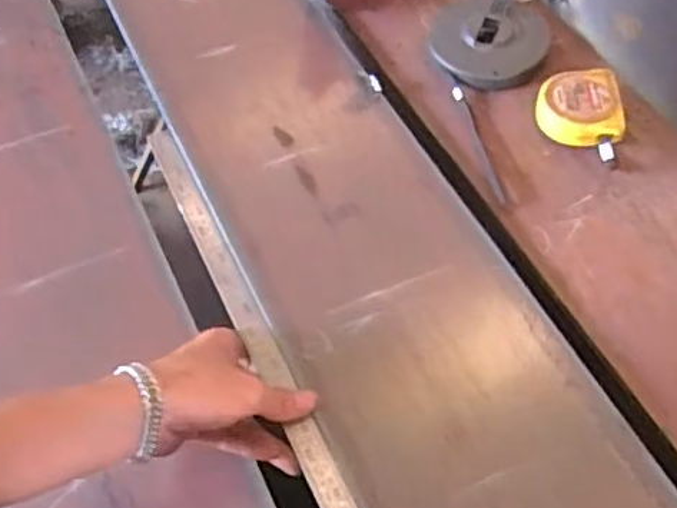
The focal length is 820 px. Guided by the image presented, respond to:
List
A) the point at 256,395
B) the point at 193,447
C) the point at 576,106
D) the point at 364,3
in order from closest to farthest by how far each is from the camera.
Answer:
the point at 256,395 < the point at 193,447 < the point at 576,106 < the point at 364,3

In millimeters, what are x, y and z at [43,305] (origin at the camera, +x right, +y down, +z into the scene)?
(-228, 39, 625)

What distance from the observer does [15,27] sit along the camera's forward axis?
776mm

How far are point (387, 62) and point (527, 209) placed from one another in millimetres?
204

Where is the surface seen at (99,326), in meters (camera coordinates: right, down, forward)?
(-0.189, 0.057, 0.641)

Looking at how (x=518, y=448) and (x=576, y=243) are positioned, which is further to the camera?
(x=576, y=243)

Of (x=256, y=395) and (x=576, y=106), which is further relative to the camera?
(x=576, y=106)

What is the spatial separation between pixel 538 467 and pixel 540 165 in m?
0.267

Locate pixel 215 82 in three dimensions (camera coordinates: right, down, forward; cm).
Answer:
(-11.2, -15.6, 73.1)

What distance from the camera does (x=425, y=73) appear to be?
2.453 feet

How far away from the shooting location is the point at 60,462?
42.8 centimetres

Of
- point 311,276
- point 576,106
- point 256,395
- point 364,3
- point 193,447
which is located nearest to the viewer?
point 256,395

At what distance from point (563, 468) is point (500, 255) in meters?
0.170

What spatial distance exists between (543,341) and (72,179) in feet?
1.308

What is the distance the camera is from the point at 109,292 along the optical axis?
0.640 meters

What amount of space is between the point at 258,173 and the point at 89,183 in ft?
0.469

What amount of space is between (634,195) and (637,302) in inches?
3.91

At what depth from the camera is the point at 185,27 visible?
770mm

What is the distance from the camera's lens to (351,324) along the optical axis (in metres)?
0.582

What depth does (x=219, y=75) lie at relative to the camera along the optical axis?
0.734m

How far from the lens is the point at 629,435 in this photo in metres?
0.544

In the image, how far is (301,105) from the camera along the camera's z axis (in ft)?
2.357

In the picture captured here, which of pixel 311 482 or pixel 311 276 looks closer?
pixel 311 482
